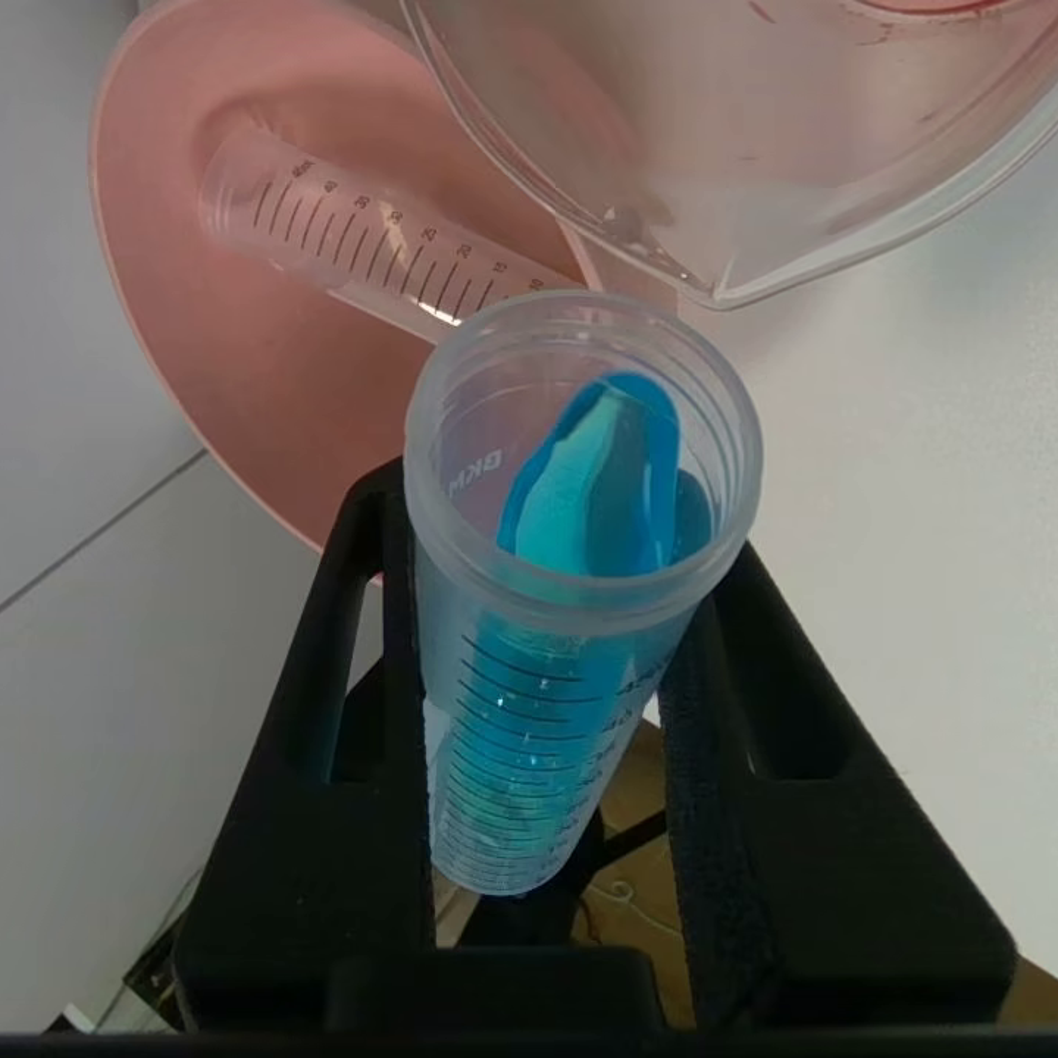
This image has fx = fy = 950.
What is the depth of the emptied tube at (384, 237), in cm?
22.8
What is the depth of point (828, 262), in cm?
10.6
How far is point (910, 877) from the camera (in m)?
0.070
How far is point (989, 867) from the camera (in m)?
0.308
